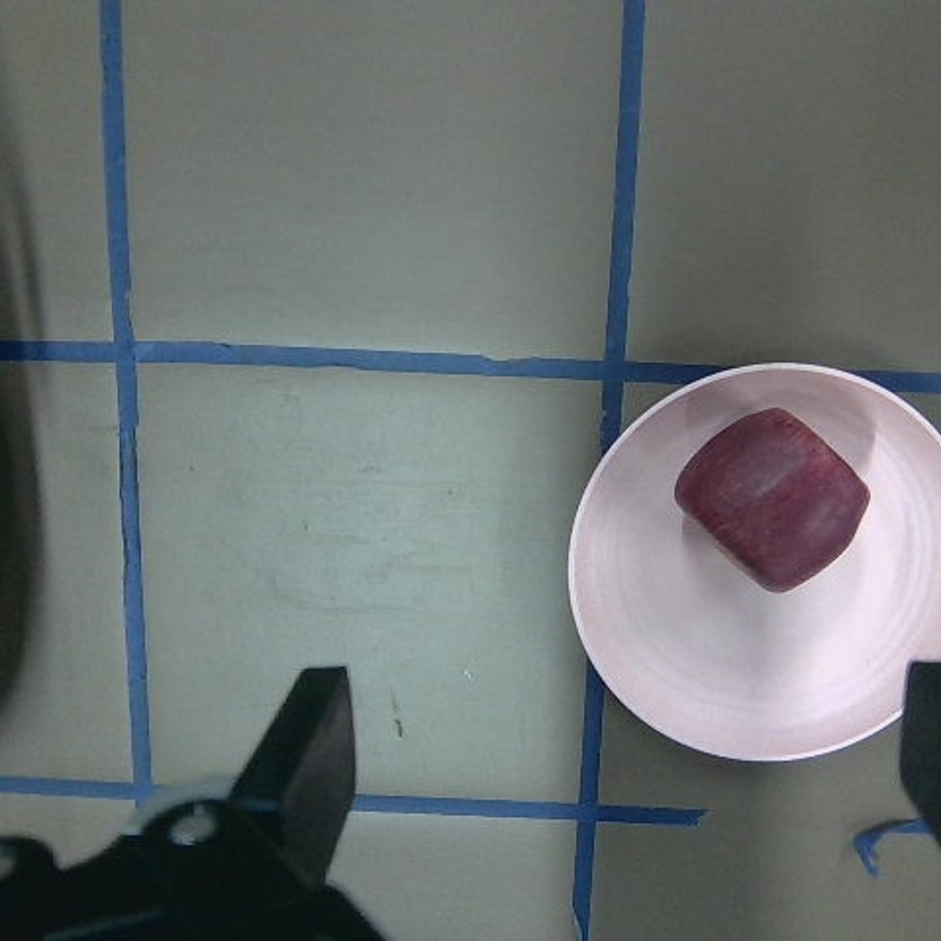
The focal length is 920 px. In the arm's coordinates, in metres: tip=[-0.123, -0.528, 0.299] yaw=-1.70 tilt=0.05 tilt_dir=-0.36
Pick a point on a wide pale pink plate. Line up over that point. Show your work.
Wide pale pink plate: at (732, 667)
Spot straight below the gripper: (589, 447)
Error right in the picture ≈ 0.073 m
Error up in the picture ≈ -0.116 m
Picture right, in the arm's axes = (cos(yaw), sin(yaw)) = (cos(-1.70), sin(-1.70)) = (-0.129, -0.992)
Picture up, in the arm's axes = (-sin(yaw), cos(yaw)) = (0.992, -0.129)
Move = error right * picture right + error up * picture up = 0.073 * (-0.129, -0.992) + (-0.116) * (0.992, -0.129) = (-0.124, -0.057) m
New position = tip + move = (-0.123, -0.528) + (-0.124, -0.057) = (-0.247, -0.585) m
Length of the move = sqrt((-0.124)^2 + (-0.057)^2) = 0.136 m
Lined up before moving (within 0.02 m)? 0.136 >= 0.02, so no
